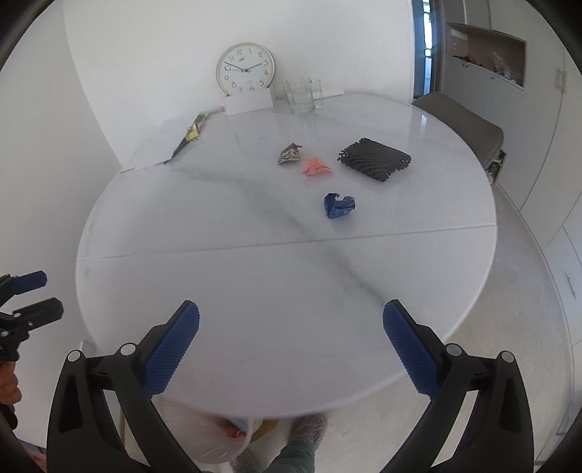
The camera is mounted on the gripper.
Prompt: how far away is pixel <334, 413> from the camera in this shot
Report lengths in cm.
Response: 70.8 centimeters

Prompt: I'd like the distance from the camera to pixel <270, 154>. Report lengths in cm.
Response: 51.1 centimeters

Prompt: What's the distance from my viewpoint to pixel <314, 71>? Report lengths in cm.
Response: 73.0 centimeters

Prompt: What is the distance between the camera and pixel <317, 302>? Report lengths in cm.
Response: 27.0 centimeters

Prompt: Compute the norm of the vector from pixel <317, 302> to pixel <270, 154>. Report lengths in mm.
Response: 380 millimeters

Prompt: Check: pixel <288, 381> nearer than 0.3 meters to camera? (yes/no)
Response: yes

